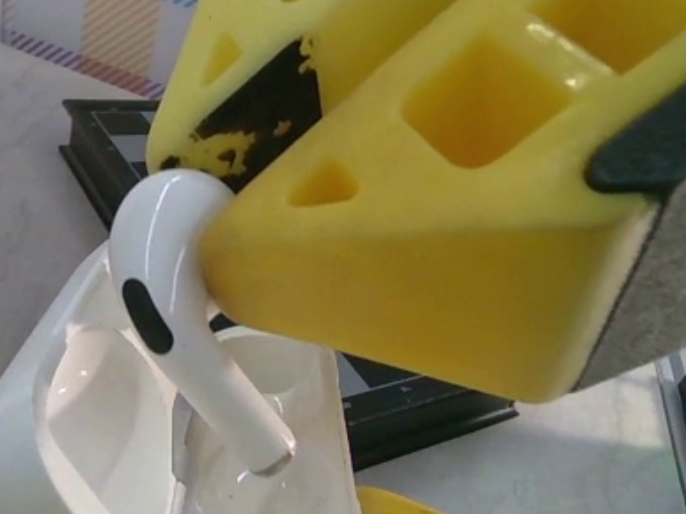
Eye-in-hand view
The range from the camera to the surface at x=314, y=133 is 6 centimeters.
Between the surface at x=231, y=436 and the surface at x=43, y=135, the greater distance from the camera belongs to the surface at x=43, y=135.
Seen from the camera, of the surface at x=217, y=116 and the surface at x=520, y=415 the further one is the surface at x=520, y=415.
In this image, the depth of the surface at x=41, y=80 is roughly 64 centimeters.
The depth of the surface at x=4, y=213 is 45 centimeters.
